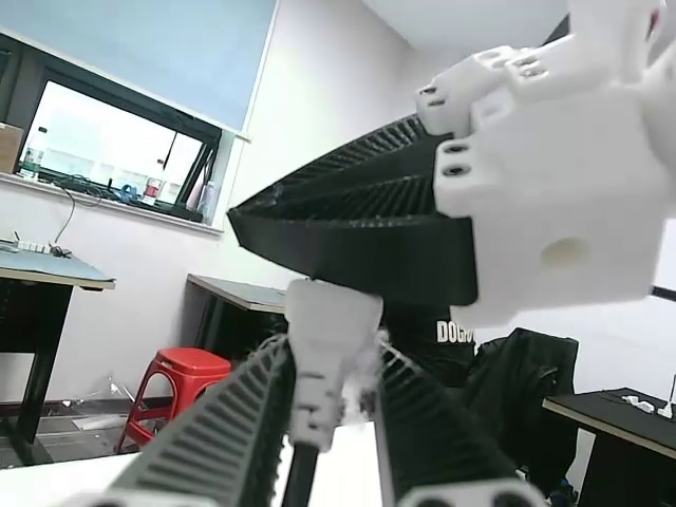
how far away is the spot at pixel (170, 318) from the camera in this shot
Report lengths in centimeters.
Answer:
about 236.2 cm
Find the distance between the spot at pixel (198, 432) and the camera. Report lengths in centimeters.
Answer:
about 8.9 cm
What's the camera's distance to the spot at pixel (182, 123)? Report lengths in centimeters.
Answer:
about 240.8 cm
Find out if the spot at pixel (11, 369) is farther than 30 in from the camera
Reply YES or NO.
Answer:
YES
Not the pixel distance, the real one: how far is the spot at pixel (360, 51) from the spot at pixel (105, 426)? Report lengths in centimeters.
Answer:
about 257.6 cm
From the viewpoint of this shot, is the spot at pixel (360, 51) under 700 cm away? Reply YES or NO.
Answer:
YES
